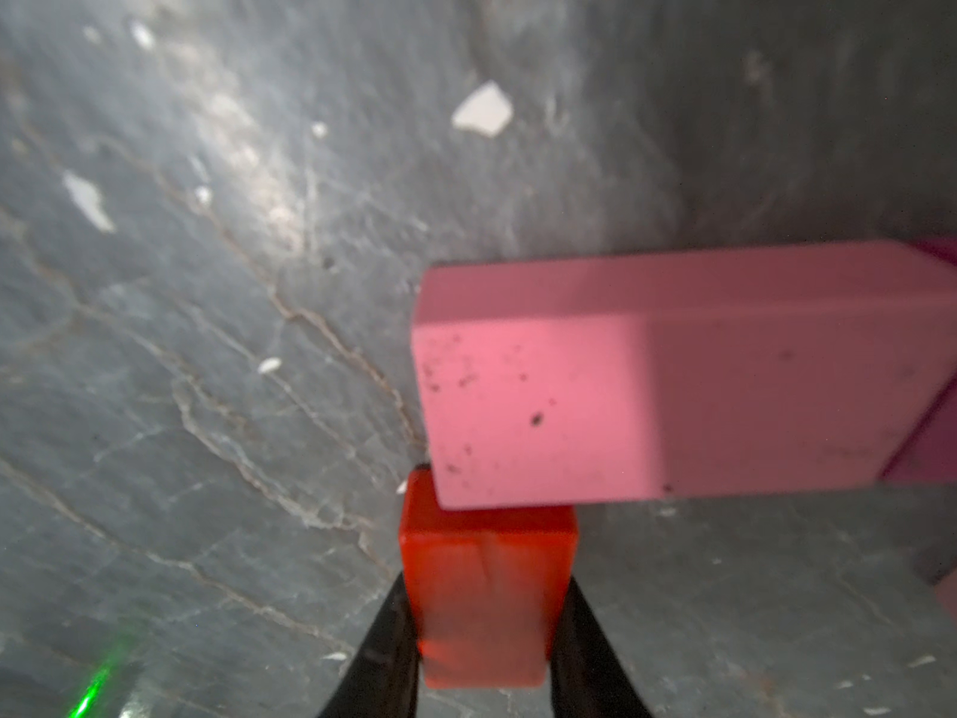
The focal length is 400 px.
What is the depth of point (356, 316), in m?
0.056
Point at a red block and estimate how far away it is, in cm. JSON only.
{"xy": [488, 564], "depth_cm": 6.9}
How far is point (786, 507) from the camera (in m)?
0.083
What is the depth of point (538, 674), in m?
0.090
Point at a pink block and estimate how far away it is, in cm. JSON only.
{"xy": [639, 395], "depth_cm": 4.6}
